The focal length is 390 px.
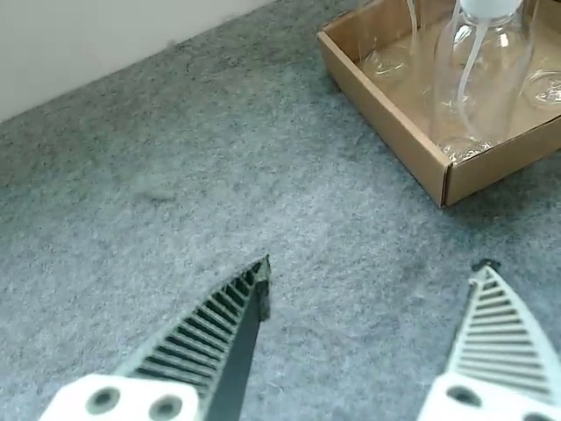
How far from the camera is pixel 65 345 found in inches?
10.33

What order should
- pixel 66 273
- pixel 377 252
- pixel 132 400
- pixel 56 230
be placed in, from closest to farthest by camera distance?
pixel 132 400
pixel 377 252
pixel 66 273
pixel 56 230

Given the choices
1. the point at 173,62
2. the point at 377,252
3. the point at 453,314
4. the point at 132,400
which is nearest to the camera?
the point at 132,400

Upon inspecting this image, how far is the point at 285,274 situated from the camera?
0.244m

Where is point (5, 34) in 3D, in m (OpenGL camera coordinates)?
(-0.254, 0.162, -0.363)

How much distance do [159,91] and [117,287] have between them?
0.193 meters

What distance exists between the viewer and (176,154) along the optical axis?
0.325 m

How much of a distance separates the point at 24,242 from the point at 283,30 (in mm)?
291

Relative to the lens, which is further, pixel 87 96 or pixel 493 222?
pixel 87 96

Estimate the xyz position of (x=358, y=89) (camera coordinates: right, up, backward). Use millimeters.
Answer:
(52, 80, -264)

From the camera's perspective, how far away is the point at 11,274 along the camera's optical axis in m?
0.308

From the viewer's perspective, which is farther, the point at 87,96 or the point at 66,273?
the point at 87,96

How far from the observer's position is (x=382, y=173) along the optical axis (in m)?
0.262

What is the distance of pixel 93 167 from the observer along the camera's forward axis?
34.5cm

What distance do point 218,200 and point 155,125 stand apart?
113 mm

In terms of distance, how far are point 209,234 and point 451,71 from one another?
0.177m

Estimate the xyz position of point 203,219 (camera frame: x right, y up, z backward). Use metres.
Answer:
(-0.055, -0.007, -0.283)

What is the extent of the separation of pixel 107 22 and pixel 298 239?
295 millimetres

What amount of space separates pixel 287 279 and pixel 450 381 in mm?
171

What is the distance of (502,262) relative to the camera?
8.40 inches

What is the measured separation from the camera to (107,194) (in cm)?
32.4

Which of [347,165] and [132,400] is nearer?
[132,400]

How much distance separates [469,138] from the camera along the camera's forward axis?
25.1cm
